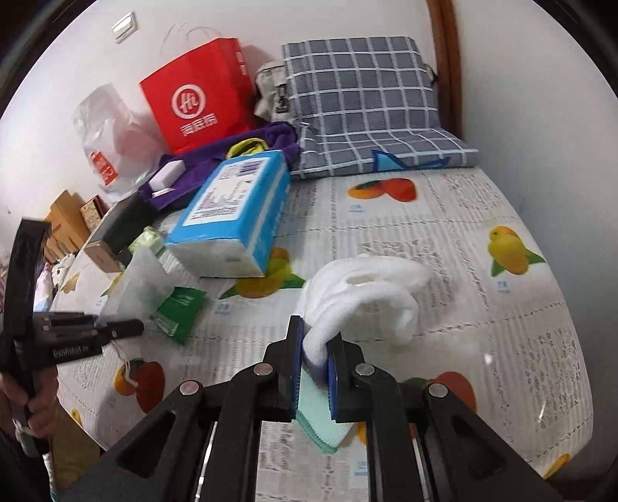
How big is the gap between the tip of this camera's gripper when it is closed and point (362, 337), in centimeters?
5.0

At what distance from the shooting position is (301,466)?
4.33 inches

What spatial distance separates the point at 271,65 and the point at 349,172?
0.315 meters

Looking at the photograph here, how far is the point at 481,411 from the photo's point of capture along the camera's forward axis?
4.16 inches

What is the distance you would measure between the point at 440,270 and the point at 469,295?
0.035 meters

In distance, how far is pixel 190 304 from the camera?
0.199 metres

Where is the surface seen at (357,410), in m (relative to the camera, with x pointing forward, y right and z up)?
(0.063, 0.013, -0.046)

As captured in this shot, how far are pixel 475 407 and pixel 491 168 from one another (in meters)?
0.505

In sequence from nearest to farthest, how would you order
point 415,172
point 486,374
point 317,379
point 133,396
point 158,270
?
point 317,379 → point 486,374 → point 133,396 → point 158,270 → point 415,172

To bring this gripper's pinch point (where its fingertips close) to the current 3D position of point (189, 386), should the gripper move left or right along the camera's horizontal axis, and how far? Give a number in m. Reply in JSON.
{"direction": "left", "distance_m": 0.042}

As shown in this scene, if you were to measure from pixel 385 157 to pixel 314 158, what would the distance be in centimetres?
9.7

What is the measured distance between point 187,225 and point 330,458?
223mm

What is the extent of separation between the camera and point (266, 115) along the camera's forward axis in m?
0.448

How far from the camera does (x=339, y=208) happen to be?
0.858 feet

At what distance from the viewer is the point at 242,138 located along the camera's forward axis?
1.479ft

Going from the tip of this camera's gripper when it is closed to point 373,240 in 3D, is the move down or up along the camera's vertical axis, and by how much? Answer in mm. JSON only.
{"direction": "up", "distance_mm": 57}

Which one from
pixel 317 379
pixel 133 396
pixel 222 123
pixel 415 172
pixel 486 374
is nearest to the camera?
pixel 317 379

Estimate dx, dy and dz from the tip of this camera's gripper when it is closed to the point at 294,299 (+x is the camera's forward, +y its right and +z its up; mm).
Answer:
(66, -17, 6)

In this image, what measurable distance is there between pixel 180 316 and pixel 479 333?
0.254 metres

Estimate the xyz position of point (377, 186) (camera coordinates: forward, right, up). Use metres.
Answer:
(0.277, 0.078, 0.094)

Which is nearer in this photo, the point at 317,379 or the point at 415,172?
the point at 317,379

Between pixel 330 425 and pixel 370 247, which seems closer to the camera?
pixel 330 425

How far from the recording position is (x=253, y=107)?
459mm

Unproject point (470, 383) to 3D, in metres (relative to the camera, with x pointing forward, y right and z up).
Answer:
(0.121, 0.106, -0.082)

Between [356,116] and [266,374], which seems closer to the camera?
[266,374]

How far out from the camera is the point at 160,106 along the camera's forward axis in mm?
380

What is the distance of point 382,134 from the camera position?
36.0 centimetres
